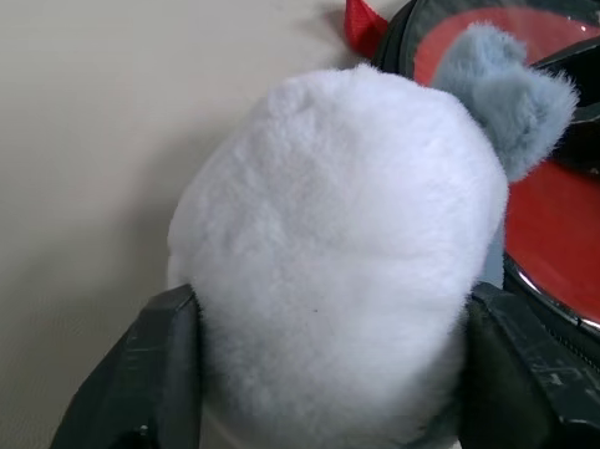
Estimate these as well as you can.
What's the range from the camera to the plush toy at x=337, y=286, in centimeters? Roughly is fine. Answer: About 8cm.
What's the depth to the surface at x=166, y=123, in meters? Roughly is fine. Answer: Roughly 0.14m from the viewpoint.
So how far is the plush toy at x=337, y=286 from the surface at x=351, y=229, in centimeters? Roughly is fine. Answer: It comes to 1cm.
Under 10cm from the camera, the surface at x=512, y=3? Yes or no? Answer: no
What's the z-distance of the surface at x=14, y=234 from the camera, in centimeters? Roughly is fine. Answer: Looks like 11cm.
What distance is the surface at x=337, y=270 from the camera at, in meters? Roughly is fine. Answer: It's 0.08m away.
